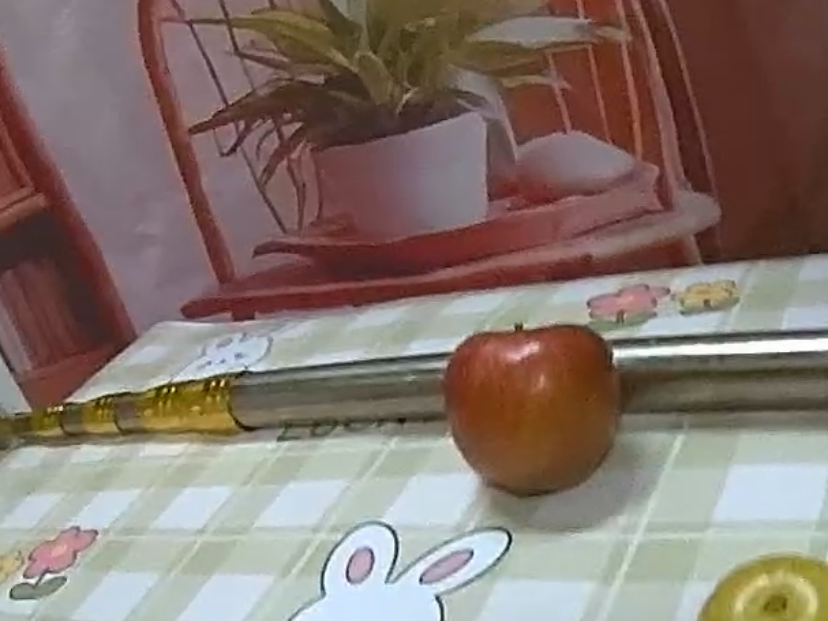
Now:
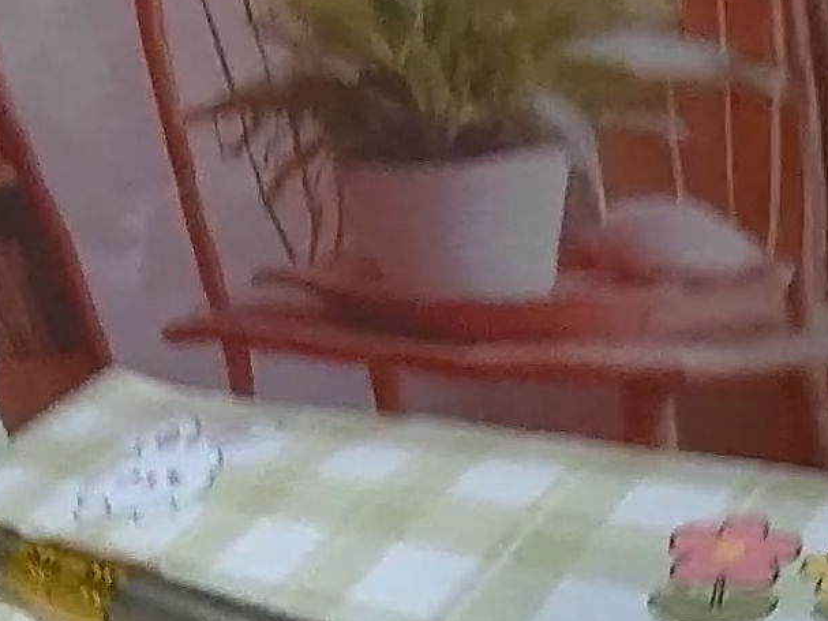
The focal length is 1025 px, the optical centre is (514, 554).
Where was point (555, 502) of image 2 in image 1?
[511, 304]
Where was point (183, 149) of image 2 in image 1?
[189, 159]
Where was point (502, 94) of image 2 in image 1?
[431, 78]
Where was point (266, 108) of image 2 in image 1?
[255, 116]
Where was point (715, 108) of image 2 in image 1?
[583, 62]
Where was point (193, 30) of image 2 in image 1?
[191, 65]
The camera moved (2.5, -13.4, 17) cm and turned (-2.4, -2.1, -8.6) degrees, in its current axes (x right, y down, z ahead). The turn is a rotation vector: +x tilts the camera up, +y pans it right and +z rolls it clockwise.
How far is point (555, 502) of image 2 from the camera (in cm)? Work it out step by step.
Match in image 1: (511, 304)
Lens distortion: small
Without the rotation = (511, 304) rotated by (2.4, 2.1, 8.6) degrees = (590, 263)
Shift in y = 263 - 502 = -239 px
Pixels from centre = 263 - 554 = -291 px
Depth = (focal length × move down - pixels from centre × move ahead) / shift = (1025 × (-13.4) - (-291) × 17) / (-239) = (-13735 - (-4947)) / (-239) = -8788 / (-239) = 36.8 cm
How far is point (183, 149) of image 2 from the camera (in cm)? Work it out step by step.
Match in image 1: (189, 159)
Lens distortion: too large to triangulate
Estimated depth ≈ 58.7 cm
